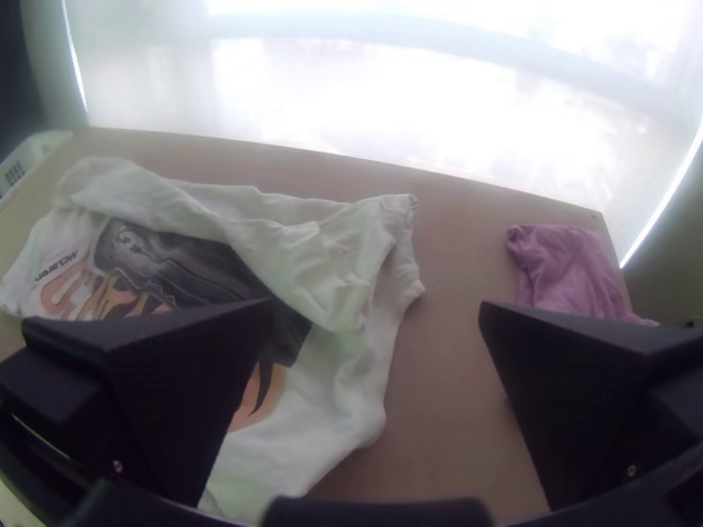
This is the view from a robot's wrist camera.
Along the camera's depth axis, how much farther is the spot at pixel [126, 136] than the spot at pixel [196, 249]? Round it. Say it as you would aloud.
Twenty-two centimetres
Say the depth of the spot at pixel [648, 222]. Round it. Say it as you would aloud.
Sixty centimetres
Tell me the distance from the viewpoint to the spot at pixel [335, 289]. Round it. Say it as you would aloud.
Twenty-nine centimetres
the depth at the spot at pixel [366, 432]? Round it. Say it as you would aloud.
Twenty-four centimetres
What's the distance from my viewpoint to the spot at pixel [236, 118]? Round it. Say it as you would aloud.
Seventy-seven centimetres
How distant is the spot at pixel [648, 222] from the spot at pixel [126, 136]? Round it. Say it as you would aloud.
One hundred twenty-eight centimetres
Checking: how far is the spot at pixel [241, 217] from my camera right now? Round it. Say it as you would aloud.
Forty-two centimetres
